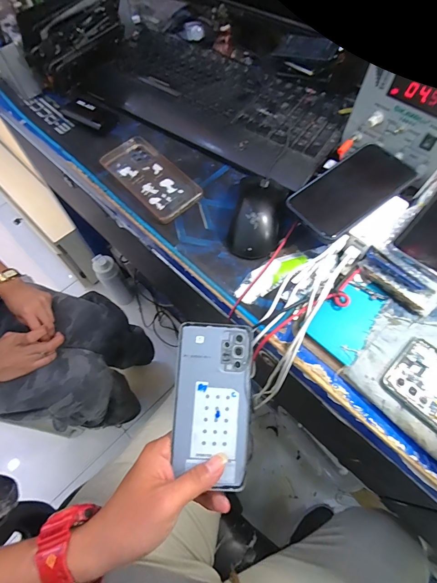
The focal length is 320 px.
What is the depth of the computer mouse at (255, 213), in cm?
41.5
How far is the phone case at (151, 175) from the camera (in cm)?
47.2
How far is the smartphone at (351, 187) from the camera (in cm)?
39.1
